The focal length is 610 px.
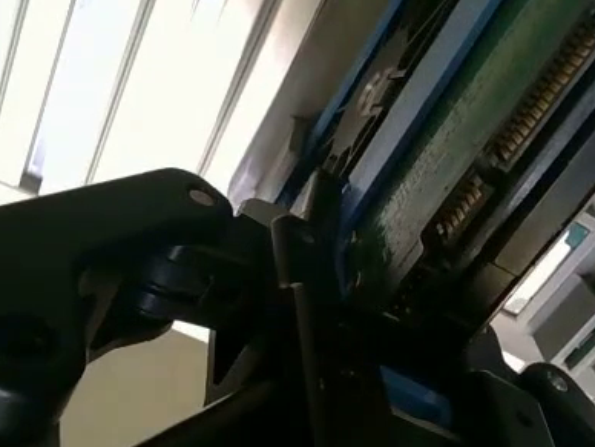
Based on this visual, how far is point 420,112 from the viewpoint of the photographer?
0.420ft

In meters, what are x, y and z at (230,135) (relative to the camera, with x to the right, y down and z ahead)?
(-0.026, -0.034, 0.242)

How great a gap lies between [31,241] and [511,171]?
7.5 centimetres

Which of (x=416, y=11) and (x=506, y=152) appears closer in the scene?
(x=506, y=152)

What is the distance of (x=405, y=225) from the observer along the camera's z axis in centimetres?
11.7

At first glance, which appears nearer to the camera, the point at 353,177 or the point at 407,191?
the point at 407,191

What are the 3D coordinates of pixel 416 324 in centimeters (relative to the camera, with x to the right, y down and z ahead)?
(2.2, 1.9, 11.2)

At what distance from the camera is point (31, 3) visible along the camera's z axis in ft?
0.741

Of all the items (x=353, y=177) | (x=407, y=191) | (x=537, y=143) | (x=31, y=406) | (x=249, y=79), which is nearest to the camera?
(x=31, y=406)

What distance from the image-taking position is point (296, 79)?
0.225m

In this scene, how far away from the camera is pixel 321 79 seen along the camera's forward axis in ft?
0.734

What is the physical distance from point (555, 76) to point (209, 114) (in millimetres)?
162

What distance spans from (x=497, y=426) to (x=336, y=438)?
31 millimetres

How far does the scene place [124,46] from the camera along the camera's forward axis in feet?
0.754

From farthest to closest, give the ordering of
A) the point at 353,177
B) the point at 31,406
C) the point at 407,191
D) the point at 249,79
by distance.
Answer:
the point at 249,79, the point at 353,177, the point at 407,191, the point at 31,406

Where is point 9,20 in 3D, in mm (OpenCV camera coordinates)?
(-104, -73, 229)

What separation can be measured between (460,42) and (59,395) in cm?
9.7

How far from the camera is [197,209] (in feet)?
0.359

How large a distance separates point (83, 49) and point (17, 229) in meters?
0.163

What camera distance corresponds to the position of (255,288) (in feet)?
0.369

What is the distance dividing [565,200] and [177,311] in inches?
2.76

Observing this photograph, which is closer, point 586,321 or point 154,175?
point 154,175

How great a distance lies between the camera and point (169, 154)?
0.247m
